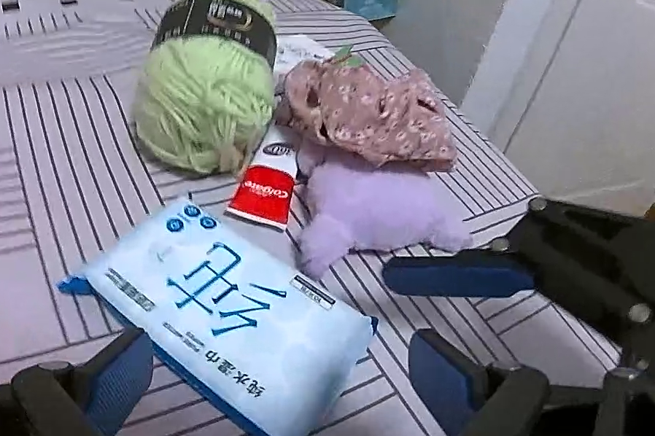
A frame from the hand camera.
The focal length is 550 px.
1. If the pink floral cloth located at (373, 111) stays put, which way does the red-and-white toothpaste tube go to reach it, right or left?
right
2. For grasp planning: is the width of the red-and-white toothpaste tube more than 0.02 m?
yes
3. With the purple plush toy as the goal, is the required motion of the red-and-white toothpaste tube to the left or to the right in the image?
right
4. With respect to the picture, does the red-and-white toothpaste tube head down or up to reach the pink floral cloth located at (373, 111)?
up
